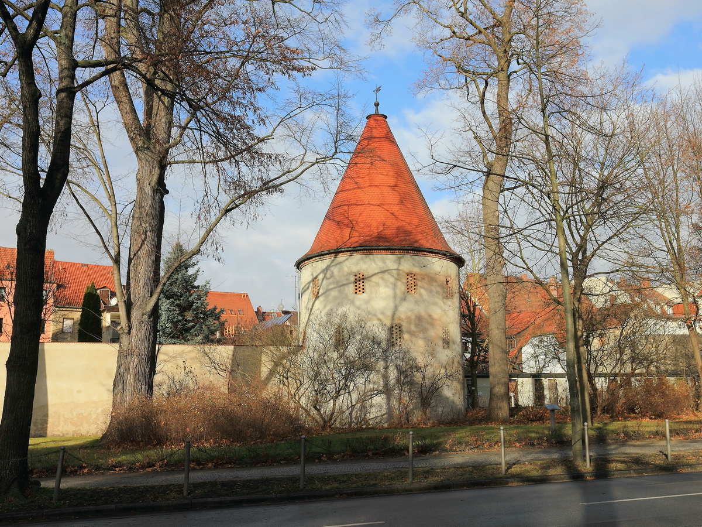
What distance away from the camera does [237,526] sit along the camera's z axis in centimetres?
707

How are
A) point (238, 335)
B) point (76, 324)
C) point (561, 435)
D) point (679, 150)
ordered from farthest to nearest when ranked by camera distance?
point (76, 324) → point (238, 335) → point (679, 150) → point (561, 435)

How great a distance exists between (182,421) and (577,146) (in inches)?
491

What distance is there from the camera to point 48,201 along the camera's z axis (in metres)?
8.77

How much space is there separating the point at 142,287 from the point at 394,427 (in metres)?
10.3

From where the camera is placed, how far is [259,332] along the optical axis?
25281 millimetres

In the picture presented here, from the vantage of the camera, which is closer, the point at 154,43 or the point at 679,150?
the point at 154,43

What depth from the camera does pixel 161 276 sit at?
50.9 feet

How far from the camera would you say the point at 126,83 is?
14.8 m

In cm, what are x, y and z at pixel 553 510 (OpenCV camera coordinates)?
(261, 317, 764)

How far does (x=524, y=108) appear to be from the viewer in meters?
14.6

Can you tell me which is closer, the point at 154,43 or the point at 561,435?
the point at 154,43

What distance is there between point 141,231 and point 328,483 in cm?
835

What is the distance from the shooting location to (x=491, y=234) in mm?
15273

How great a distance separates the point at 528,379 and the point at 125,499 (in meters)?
35.3

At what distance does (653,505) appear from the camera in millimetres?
7898

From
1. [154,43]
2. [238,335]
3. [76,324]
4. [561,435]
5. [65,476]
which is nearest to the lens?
[154,43]

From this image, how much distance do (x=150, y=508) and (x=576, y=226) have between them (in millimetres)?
13668

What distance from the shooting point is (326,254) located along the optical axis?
23188 mm

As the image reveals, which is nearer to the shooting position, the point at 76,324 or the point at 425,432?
the point at 425,432

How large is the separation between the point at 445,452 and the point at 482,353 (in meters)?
22.6

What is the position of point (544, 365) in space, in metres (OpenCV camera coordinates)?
(10.47, 5.53, 32.19)

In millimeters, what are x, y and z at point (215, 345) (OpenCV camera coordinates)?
(-5107, 3100, 22406)
